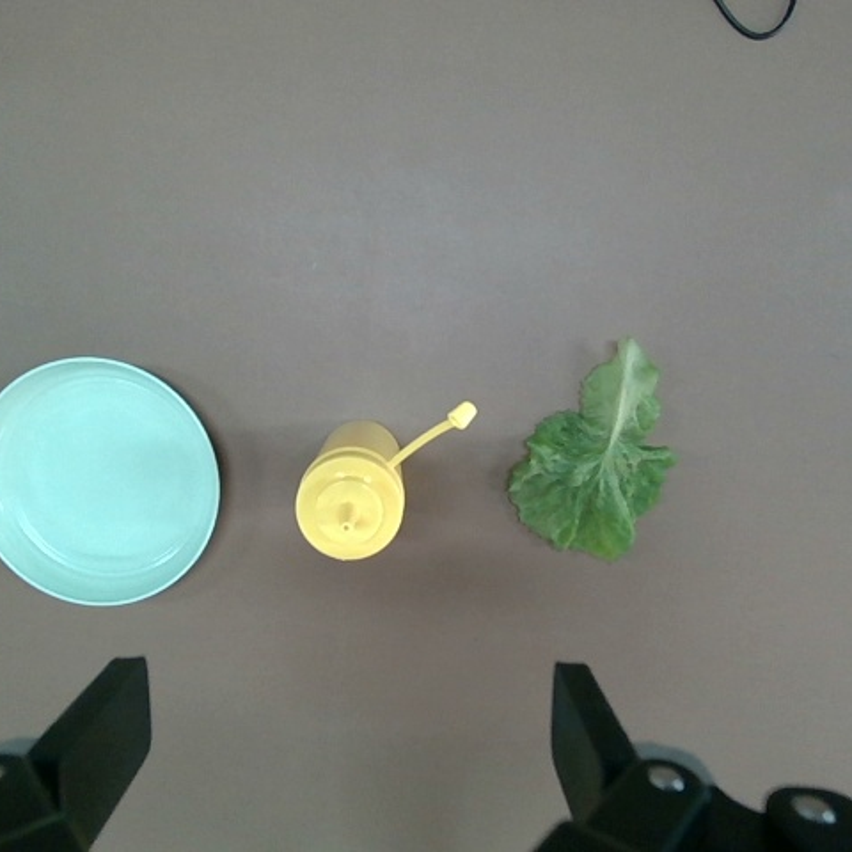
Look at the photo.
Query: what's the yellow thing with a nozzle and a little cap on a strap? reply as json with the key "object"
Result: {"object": "squeeze bottle"}
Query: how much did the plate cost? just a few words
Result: can't tell from the photo
Query: lateral offset of the leaf @ [597, 464] from the end effector's fingertips. Use centimetres. A rough figure will do.
Result: right by 16 cm
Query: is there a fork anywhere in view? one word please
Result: no
